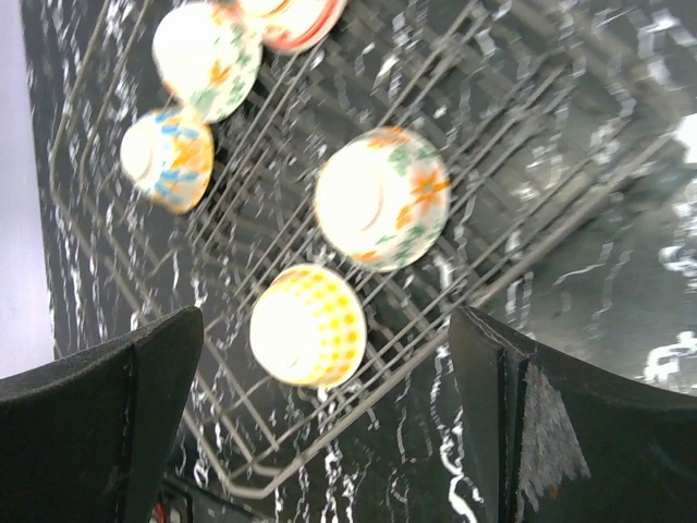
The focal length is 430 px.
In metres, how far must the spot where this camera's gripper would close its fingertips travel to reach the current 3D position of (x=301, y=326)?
0.222

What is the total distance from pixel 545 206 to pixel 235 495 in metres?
0.489

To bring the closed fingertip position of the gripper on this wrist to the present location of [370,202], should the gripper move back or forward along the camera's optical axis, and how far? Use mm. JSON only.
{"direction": "forward", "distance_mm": 166}

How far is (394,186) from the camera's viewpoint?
0.313 meters

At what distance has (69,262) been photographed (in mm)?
680

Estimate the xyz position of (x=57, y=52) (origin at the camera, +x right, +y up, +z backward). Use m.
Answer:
(-0.435, 0.317, -0.631)

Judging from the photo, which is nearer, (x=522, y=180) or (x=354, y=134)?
(x=522, y=180)

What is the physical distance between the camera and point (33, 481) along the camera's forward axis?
0.066 meters

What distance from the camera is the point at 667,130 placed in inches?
10.70

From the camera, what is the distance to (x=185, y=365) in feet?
0.431

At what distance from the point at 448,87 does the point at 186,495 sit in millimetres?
602

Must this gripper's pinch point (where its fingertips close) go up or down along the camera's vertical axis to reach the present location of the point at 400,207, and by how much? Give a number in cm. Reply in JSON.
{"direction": "up", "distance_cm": 5.9}

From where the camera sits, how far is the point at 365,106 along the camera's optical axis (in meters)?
0.380

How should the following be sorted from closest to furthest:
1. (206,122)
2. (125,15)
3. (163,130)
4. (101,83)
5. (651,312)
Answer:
(651,312), (163,130), (206,122), (125,15), (101,83)

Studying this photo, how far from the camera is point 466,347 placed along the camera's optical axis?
132mm

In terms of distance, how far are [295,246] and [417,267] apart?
0.134m

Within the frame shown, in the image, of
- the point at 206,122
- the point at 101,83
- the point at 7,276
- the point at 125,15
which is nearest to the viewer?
the point at 206,122

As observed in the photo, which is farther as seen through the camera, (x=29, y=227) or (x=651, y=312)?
(x=29, y=227)

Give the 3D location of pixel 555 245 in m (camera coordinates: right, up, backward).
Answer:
(0.152, 0.015, -0.313)

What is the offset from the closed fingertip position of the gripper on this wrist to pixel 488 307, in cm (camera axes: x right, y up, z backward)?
(12.0, -1.7, -19.5)

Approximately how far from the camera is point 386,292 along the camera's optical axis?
1.281 feet

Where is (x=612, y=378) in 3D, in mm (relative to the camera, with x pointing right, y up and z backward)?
(53, -23, -85)

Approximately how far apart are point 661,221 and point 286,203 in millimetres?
314

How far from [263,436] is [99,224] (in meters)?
0.391

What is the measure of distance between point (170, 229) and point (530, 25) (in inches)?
17.54

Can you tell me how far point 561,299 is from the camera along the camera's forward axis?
31.5 cm

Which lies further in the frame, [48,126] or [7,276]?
[7,276]
